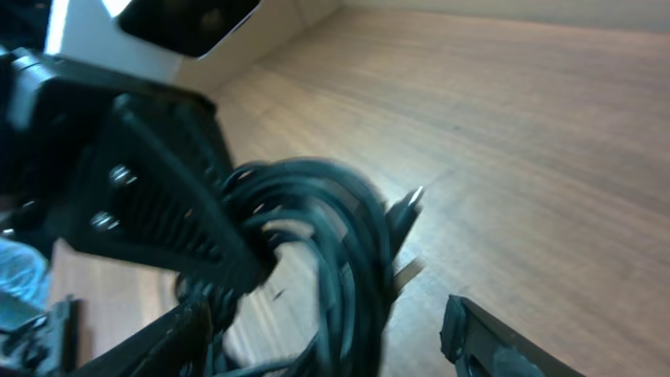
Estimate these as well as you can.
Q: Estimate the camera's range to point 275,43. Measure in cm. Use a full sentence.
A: From the viewpoint of this photo, point 275,43 is 81.7cm away.
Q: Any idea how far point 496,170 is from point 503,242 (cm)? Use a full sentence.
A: The segment joining point 496,170 and point 503,242 has a length of 8.5cm.
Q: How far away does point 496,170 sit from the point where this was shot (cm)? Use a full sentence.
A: The z-distance from the camera to point 496,170 is 33.7cm.
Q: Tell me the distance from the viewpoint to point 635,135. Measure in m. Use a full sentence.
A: From where the picture was taken, point 635,135 is about 0.305m away.
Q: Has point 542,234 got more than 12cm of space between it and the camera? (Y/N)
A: Y.
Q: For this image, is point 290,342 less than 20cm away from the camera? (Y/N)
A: N.
